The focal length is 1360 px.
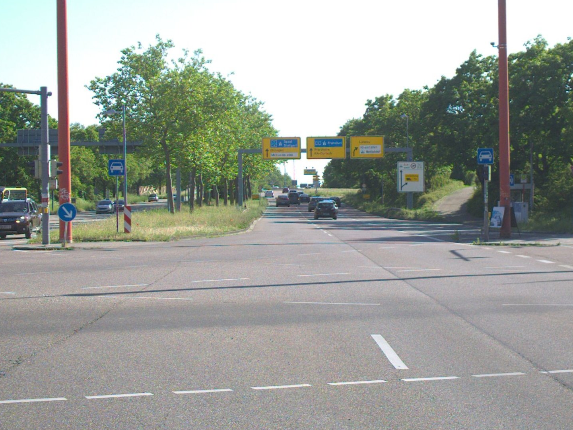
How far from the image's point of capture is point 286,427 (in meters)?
9.66

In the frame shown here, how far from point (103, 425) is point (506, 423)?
113 inches

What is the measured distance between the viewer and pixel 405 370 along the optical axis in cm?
1268

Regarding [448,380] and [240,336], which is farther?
[240,336]

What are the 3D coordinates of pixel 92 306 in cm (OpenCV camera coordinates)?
(-279, 130, 1954)

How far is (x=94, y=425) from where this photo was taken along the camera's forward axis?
952 centimetres

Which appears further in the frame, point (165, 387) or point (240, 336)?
point (240, 336)

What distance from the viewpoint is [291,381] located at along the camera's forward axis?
11786 mm

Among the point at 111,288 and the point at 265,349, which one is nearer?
the point at 265,349

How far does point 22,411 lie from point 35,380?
1.68 meters

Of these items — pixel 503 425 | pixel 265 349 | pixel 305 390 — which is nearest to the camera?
pixel 503 425

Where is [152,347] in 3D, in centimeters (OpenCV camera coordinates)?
(-141, 137, 1421)

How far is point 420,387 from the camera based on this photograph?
1153cm

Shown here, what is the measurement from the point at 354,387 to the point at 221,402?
1403 millimetres

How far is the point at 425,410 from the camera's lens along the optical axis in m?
10.3

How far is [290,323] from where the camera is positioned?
16913 millimetres

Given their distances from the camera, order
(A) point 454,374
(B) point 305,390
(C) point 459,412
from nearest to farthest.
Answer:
(C) point 459,412 < (B) point 305,390 < (A) point 454,374

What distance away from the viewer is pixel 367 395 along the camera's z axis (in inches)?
433

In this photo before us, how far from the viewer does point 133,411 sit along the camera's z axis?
1011 centimetres

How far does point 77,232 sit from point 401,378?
3693 cm

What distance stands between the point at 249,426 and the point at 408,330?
22.4 feet

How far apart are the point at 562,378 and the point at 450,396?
158 centimetres

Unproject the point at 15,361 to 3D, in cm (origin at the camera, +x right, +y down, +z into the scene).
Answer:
(-259, 140, 1299)
